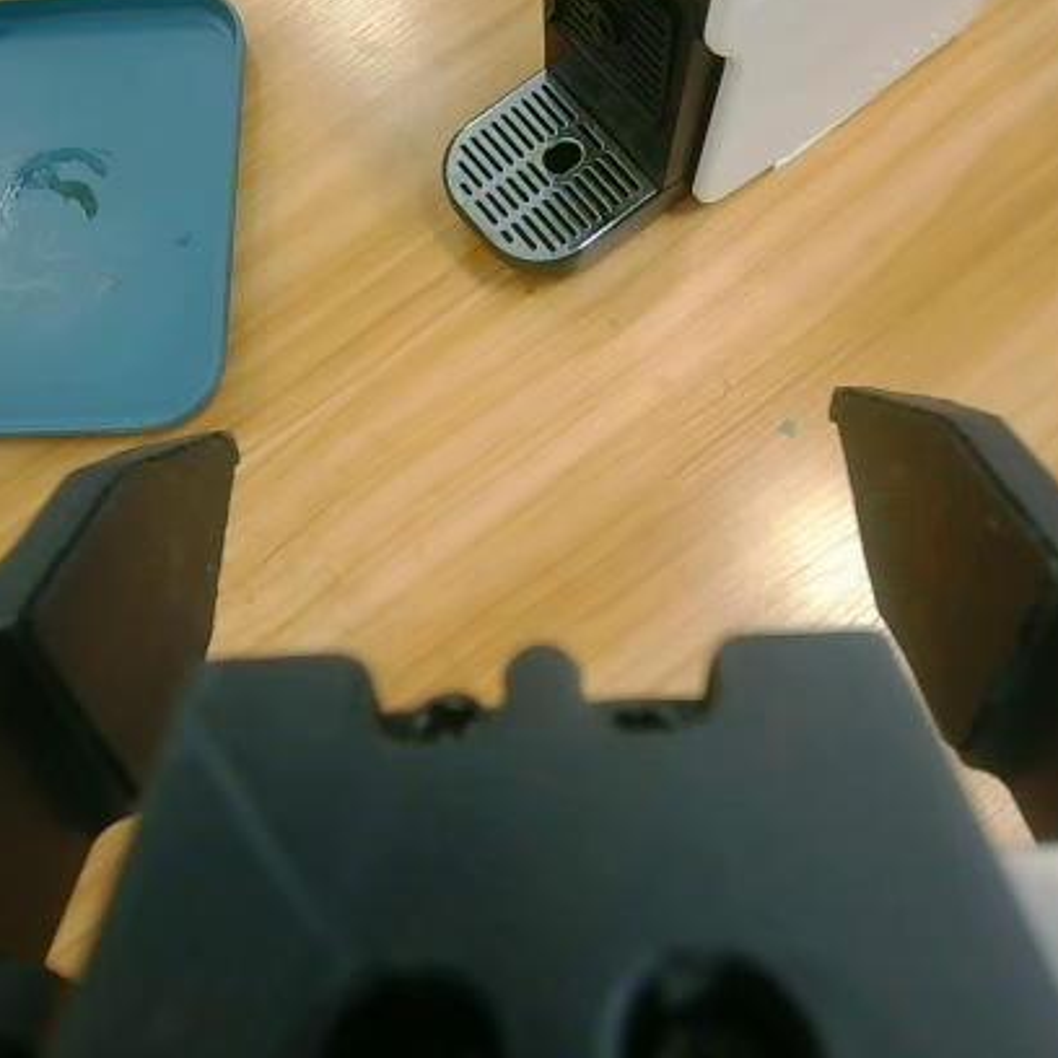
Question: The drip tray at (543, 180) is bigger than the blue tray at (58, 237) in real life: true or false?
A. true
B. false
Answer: B. false

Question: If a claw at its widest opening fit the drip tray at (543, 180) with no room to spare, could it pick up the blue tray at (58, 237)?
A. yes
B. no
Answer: B. no

